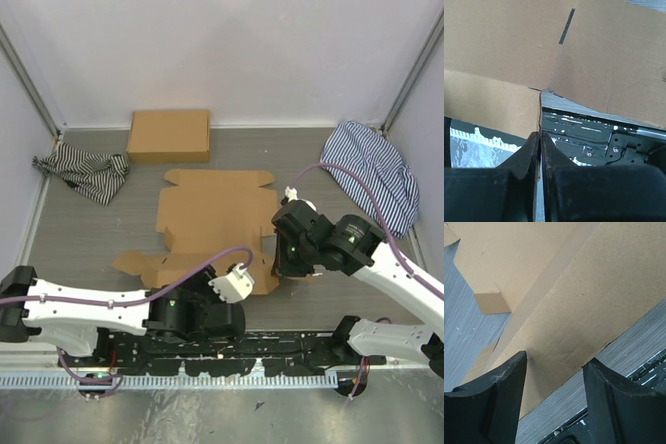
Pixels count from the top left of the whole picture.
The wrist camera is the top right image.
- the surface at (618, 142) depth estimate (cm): 35.5
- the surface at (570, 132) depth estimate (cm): 37.4
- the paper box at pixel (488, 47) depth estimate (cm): 20.0
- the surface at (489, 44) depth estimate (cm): 20.2
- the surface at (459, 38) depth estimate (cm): 21.1
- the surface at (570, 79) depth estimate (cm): 17.9
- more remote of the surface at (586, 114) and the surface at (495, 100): surface at (586, 114)
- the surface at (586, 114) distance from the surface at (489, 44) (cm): 21.6
